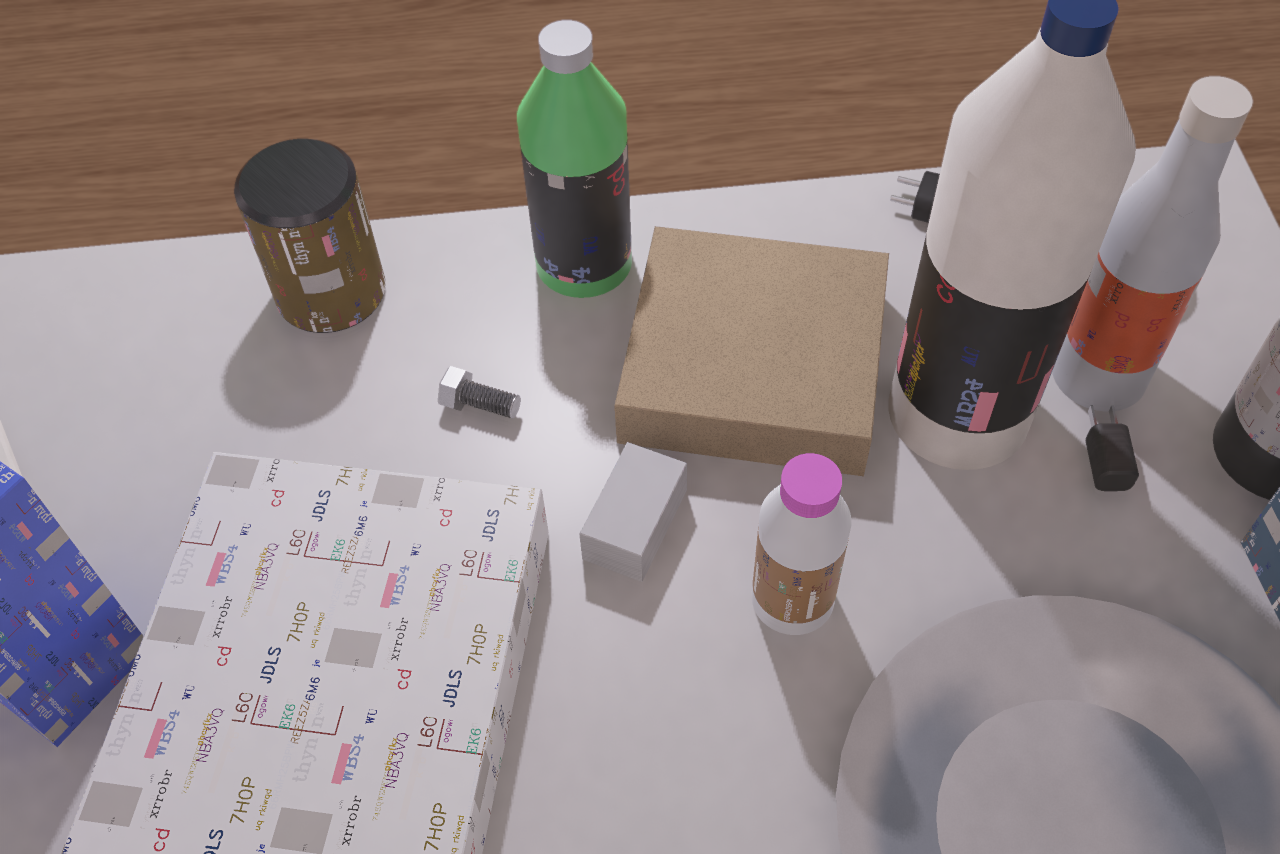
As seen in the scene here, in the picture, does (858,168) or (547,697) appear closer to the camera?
(547,697)

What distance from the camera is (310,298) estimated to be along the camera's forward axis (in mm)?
859

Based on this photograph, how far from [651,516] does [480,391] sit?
0.476ft

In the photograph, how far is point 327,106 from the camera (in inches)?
90.22

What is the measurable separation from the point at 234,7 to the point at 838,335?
1951 mm

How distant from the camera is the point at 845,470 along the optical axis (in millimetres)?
820

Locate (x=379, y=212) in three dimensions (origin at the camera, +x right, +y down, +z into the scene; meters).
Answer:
(-0.414, -0.341, 2.153)

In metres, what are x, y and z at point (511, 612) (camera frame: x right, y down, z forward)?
(-0.068, 0.099, 0.720)

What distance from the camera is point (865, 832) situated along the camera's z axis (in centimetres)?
68.4

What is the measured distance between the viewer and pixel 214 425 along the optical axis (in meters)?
0.854

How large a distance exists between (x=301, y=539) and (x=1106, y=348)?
478 mm

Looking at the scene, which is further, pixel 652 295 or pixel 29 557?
pixel 652 295

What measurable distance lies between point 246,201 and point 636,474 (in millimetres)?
285

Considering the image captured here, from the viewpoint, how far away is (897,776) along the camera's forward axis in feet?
2.319

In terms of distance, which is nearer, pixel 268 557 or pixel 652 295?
pixel 268 557

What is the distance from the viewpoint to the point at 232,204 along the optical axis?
217.0 cm

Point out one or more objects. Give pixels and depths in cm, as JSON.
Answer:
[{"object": "plug", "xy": [1111, 454], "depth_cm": 80.2}, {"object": "bottle", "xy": [801, 546], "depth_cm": 68.7}]

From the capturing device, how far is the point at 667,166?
219.7cm
